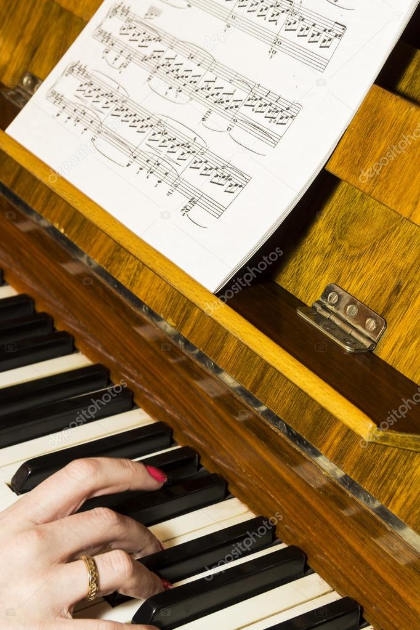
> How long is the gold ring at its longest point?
I'd guess 1.9 cm.
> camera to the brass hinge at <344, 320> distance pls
About 57.5 cm from the camera.
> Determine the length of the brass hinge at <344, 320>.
Approximately 4.1 cm.
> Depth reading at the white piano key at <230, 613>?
I'd say 54.2 cm.
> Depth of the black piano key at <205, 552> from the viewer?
The black piano key at <205, 552> sits about 56.2 cm away.
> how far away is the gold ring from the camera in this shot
51.7 cm, roughly.
